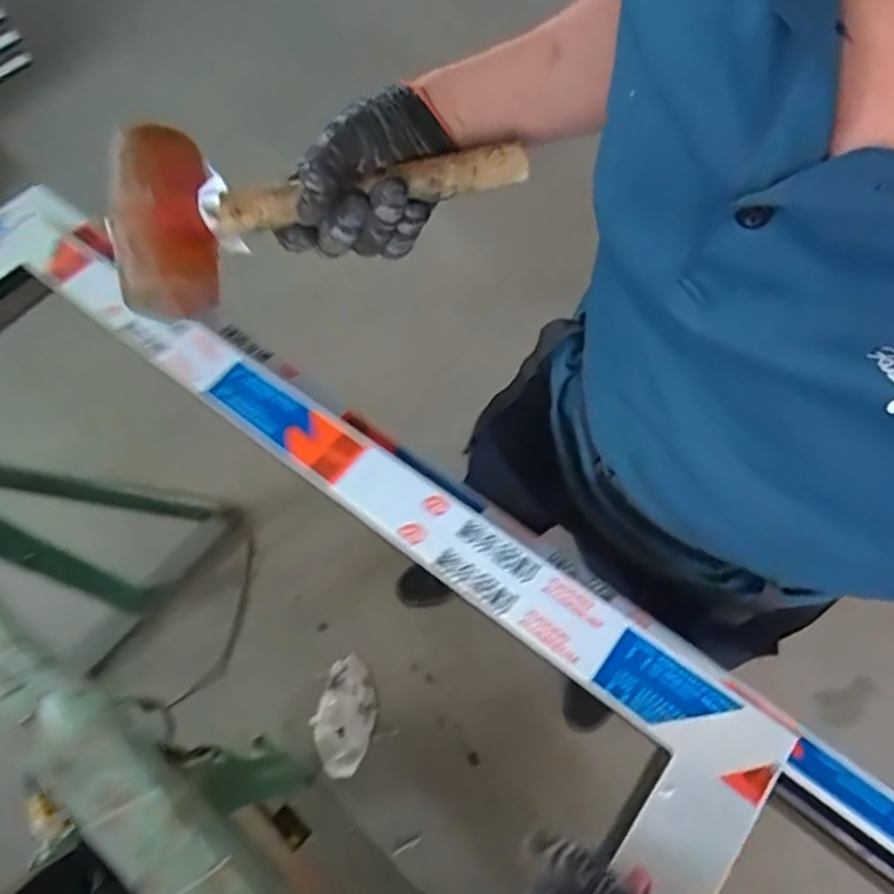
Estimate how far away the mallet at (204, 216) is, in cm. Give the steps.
Endpoints: (112, 154), (528, 178)
True size ~ 27.6 cm
Size in pixels = sqrt((528 - 112)**2 + (178 - 154)**2) = 417 px
Focal length ~ 630 px
Distance = focal length * true size / size in pixels = 630 * 27.6 / 417 = 41.7 cm
